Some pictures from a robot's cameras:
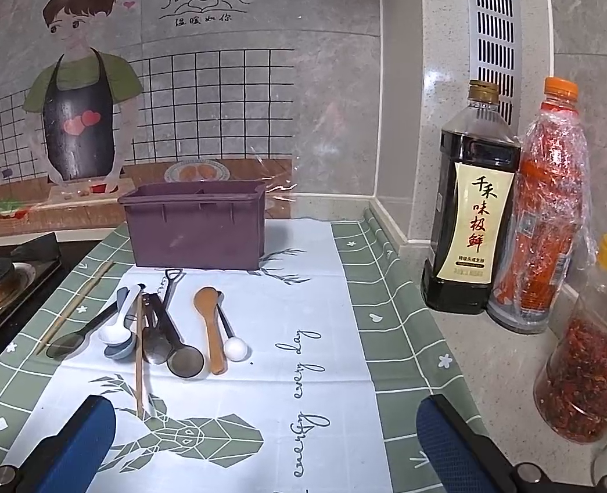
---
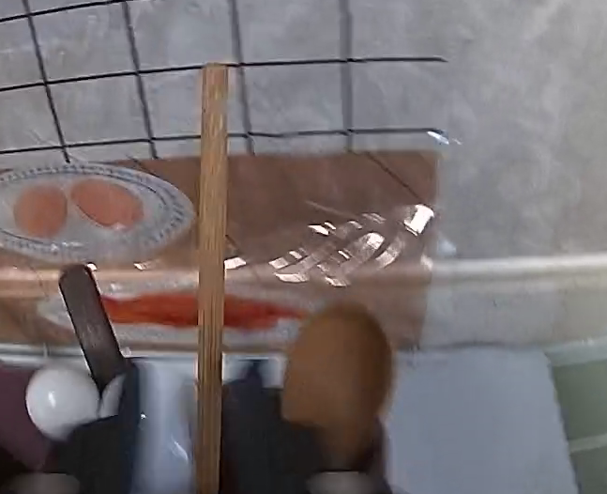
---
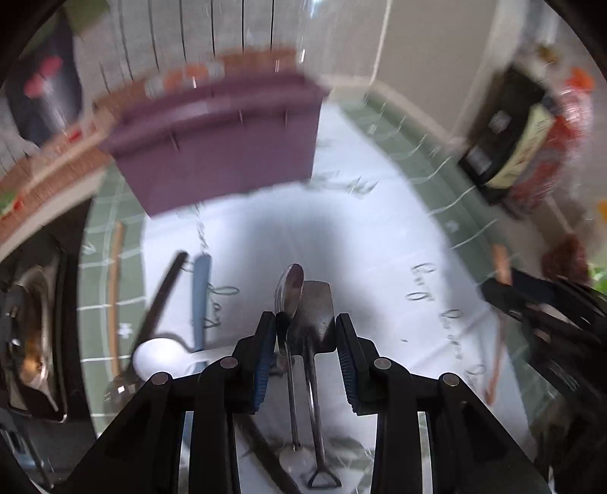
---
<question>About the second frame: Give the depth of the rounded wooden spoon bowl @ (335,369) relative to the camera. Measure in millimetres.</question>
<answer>approx. 139 mm</answer>
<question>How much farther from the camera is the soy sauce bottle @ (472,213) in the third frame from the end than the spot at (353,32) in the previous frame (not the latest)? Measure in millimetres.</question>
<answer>148 mm</answer>
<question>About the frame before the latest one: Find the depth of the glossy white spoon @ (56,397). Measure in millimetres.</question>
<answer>approx. 148 mm</answer>
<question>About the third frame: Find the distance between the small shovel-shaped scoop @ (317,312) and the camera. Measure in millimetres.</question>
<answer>approx. 126 mm</answer>
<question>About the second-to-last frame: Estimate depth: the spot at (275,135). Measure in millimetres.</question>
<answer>approx. 232 mm</answer>
